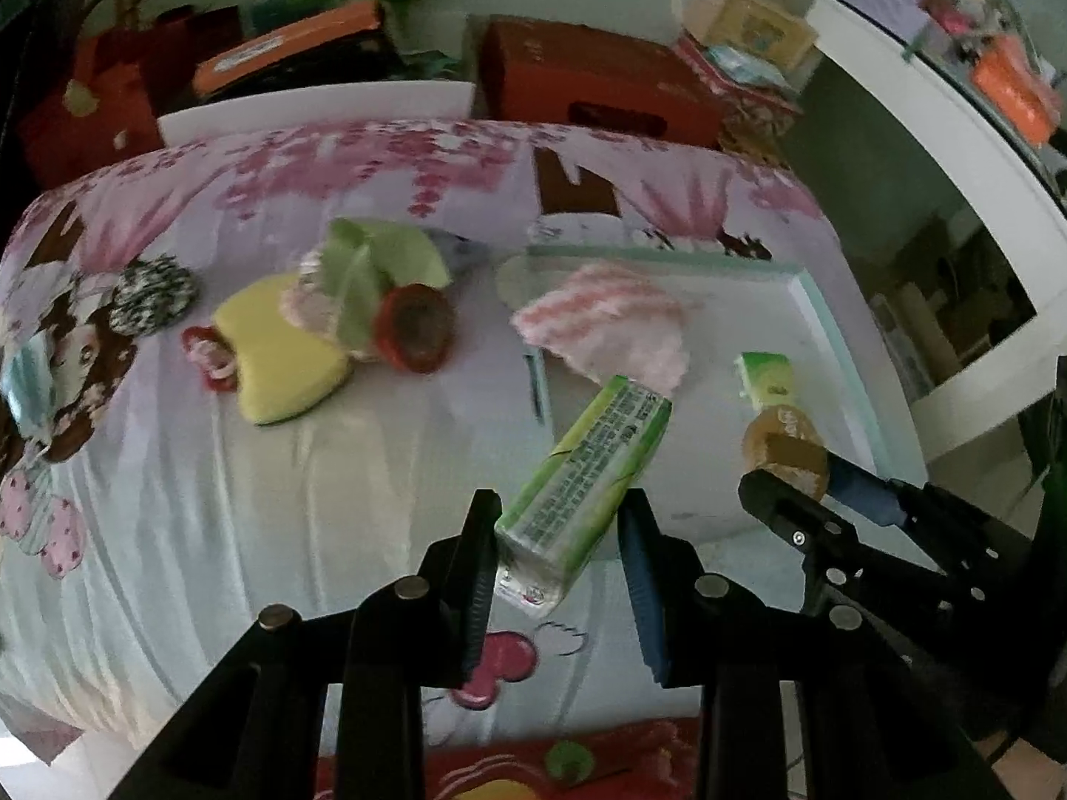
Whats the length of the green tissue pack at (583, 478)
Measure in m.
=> 0.073 m
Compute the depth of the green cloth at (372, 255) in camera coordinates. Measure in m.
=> 0.277 m
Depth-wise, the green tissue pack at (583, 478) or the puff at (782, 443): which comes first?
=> the green tissue pack
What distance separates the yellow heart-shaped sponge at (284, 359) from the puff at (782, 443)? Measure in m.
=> 0.274 m
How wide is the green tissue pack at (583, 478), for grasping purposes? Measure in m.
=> 0.022 m
